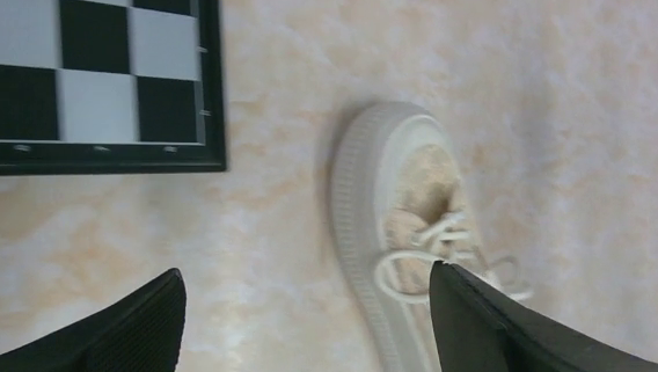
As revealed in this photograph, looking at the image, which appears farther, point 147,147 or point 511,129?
point 511,129

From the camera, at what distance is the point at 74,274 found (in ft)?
0.848

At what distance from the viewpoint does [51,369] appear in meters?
0.068

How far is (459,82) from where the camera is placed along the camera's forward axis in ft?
1.419

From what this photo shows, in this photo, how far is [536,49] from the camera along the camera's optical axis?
497mm

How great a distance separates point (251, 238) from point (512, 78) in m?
0.300

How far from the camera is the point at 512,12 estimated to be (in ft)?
1.568

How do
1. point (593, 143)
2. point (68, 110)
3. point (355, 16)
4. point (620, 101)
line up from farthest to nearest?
point (620, 101) → point (593, 143) → point (355, 16) → point (68, 110)

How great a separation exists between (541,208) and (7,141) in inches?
17.43

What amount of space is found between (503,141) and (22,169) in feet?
1.254

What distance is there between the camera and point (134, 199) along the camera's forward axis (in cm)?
27.9

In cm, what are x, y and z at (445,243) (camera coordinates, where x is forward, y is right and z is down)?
(33.8, 7.8, 3.9)

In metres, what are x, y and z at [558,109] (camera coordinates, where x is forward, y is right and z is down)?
(0.513, 0.231, -0.076)

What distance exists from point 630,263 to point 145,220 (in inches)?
21.55

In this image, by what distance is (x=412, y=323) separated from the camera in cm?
32.9

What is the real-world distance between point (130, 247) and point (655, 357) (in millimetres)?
633

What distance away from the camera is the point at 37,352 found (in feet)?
0.256

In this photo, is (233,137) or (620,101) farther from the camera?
(620,101)

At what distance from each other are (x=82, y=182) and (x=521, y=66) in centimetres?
39.7

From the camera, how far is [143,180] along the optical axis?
0.282 meters

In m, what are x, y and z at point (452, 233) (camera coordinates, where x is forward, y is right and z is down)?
(0.342, 0.084, 0.033)

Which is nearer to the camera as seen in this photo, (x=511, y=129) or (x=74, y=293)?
(x=74, y=293)

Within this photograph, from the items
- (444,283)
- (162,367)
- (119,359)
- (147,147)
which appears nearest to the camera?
(119,359)
